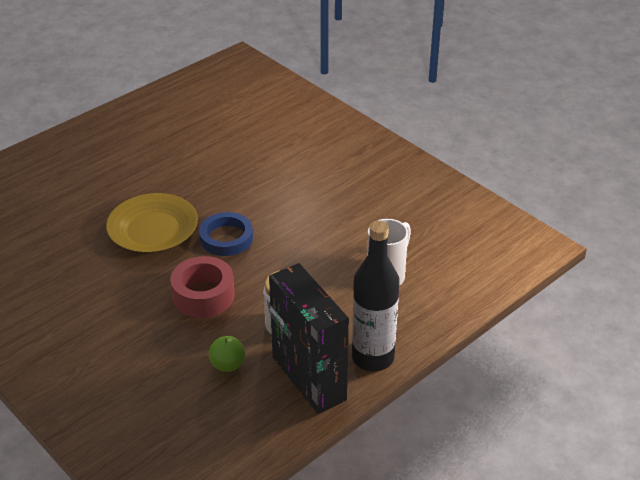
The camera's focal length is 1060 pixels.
Next: pixel (x=546, y=281) or the bottle located at (x=375, y=304), which is closer to the camera? Answer in a sentence. Of pixel (x=546, y=281) and the bottle located at (x=375, y=304), the lower depth value goes to the bottle located at (x=375, y=304).
Next: the plate located at (x=152, y=222) or the box located at (x=309, y=337), which is closer to the camera? Answer in a sentence. Of the plate located at (x=152, y=222) and the box located at (x=309, y=337), the lower depth value goes to the box.
Next: pixel (x=14, y=34) or pixel (x=410, y=268), which is closer to the camera? Answer in a sentence. Of pixel (x=14, y=34) and pixel (x=410, y=268), the lower depth value goes to pixel (x=410, y=268).
What is the Euclidean distance between the bottle located at (x=375, y=304) and the plate located at (x=152, y=222)? Answer in a sentence. The real-world distance between the bottle located at (x=375, y=304) and the plate located at (x=152, y=222) is approximately 0.61 m.
What is the distance between the camera and pixel (x=438, y=352)? Answer in a sentence. Along the camera's viewing axis, pixel (x=438, y=352) is 1.88 m out.
